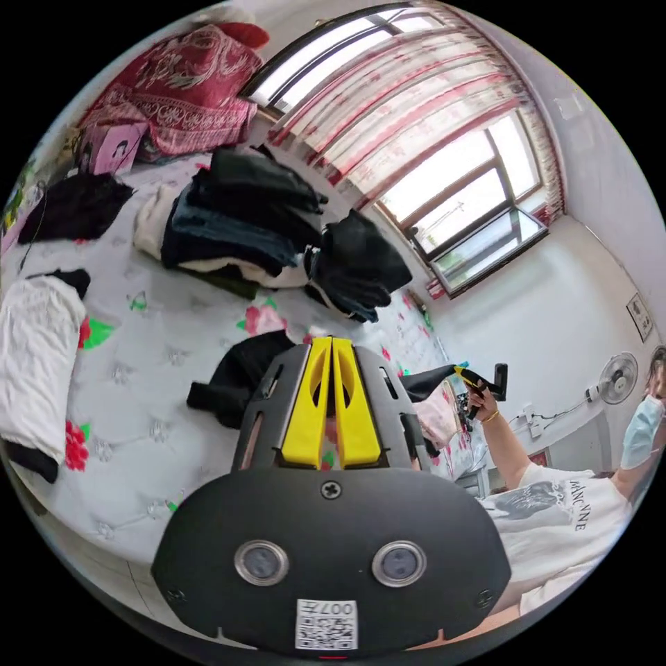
Depth to point (438, 276), please. Write numbers in words. Answer: one thousand nine hundred forty-nine millimetres
Out of the black short sleeve at pixel (238, 375) and point (457, 279), which one is the farther away? Answer: point (457, 279)
Please tell me the depth of point (158, 352) as seen from the camera. Write numbers in words. Answer: two hundred eighty-one millimetres
Range to point (371, 286)? Write numbers in words. Answer: seven hundred seventy millimetres
Estimate how far from the lens point (193, 333) is. Write numbers in words. Answer: three hundred fifty-two millimetres
Quick one: depth of point (332, 295)? Write numbers in words. Answer: seven hundred sixty-three millimetres
How far is the black short sleeve at pixel (238, 375) from point (332, 295)? Write numbers in words. Answer: four hundred ninety-three millimetres
